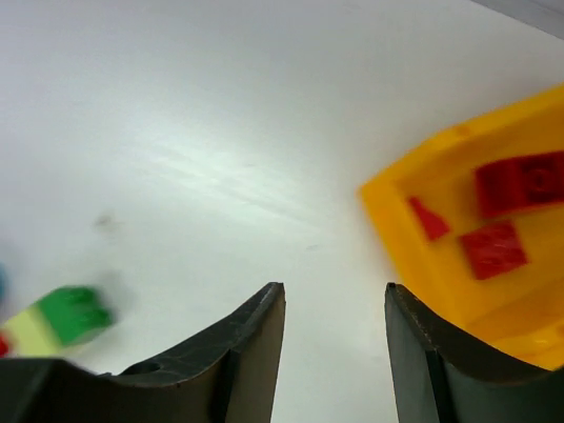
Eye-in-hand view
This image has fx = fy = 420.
What lateral offset separates the small red lego at [491, 246] from the gripper's fingertips?
a: 3.8 in left
b: 3.8 in right
Answer: b
how far till the fingertips are even with the small red lego at [491, 246]
a: 0.4 in
b: 1.6 in
c: 3.1 in
d: 0.8 in
Answer: c
